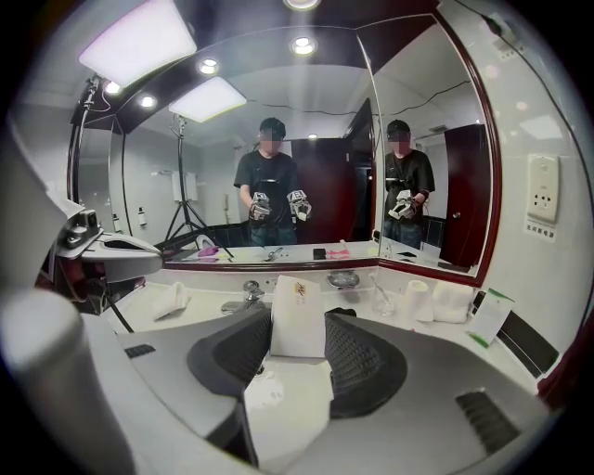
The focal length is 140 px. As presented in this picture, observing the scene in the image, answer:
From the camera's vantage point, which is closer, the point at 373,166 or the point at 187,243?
the point at 373,166

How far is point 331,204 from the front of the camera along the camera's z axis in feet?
5.521

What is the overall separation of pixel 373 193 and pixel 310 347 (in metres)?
1.166

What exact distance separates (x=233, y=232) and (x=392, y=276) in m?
1.998

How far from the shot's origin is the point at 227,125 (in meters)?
1.344

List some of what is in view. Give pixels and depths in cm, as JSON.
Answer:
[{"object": "soap dish", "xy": [343, 279], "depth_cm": 44.9}]

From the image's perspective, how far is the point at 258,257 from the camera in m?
0.901

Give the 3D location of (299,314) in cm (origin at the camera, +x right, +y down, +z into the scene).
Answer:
(0.0, 5.9, 10.3)

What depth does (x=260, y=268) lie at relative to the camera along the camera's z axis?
1.636 ft

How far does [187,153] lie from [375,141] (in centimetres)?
213.8

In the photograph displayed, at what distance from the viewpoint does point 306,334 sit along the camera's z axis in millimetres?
96

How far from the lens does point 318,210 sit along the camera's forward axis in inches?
66.92

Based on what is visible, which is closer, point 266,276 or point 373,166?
point 266,276

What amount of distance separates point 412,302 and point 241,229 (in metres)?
2.019

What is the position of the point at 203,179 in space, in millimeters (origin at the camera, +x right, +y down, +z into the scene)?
(-1356, -869, 1675)

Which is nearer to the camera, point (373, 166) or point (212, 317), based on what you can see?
point (212, 317)

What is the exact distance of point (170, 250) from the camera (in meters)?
1.134

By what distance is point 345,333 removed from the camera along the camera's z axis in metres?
0.076
